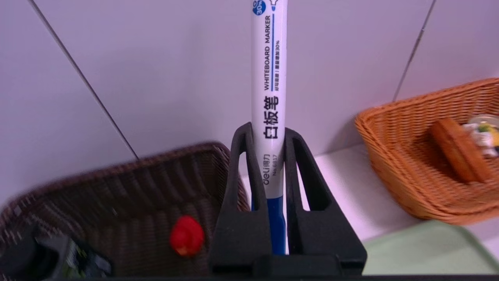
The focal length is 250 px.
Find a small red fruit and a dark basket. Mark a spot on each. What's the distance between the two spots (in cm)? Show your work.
Small red fruit: pixel (188, 233), depth ~ 34.6 cm
Dark basket: pixel (117, 206), depth ~ 37.1 cm
Difference across the image ~ 11.6 cm
Depth difference = 37.1 - 34.6 = 2.5 cm
Total distance = sqrt(difference across the image**2 + depth difference**2) = sqrt(11.6**2 + 2.5**2) = 11.9 cm
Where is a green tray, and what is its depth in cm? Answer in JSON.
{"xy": [434, 248], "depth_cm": 33.3}
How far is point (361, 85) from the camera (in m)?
0.37
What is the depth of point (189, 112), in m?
0.32
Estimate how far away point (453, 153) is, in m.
0.38
